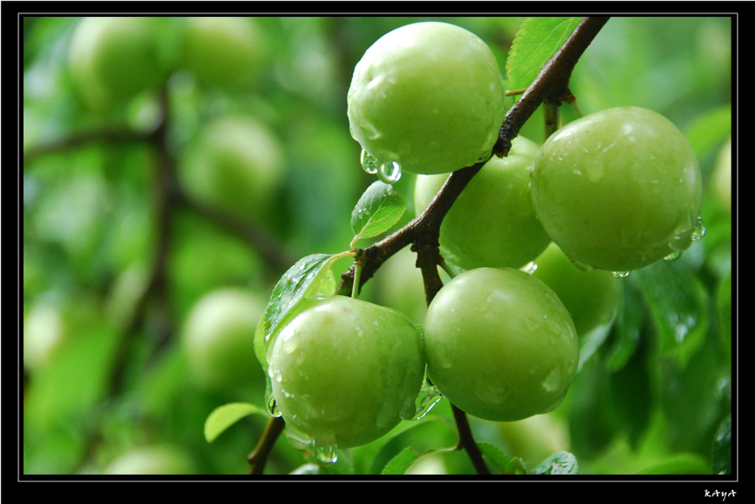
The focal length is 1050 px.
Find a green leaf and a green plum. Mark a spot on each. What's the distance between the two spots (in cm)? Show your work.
Green leaf: pixel (294, 297), depth ≈ 25.0 cm
Green plum: pixel (617, 189), depth ≈ 23.6 cm
Difference across the image ≈ 7.8 cm
Depth difference = 25.0 - 23.6 = 1.4 cm
Distance = sqrt(difference across the image^2 + depth difference^2) = sqrt(7.8^2 + 1.4^2) = 7.9 cm
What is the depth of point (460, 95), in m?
0.238
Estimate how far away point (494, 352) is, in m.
0.239
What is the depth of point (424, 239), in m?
0.259
